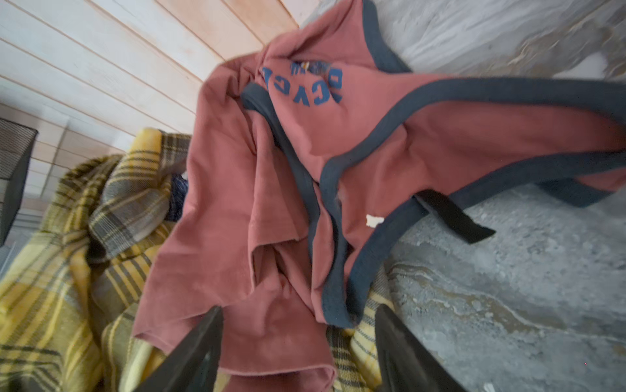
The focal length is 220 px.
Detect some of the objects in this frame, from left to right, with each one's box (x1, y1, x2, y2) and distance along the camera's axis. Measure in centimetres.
- yellow plaid blanket: [0, 129, 392, 392], 15.9 cm
- pink fabric garment: [134, 0, 626, 391], 17.3 cm

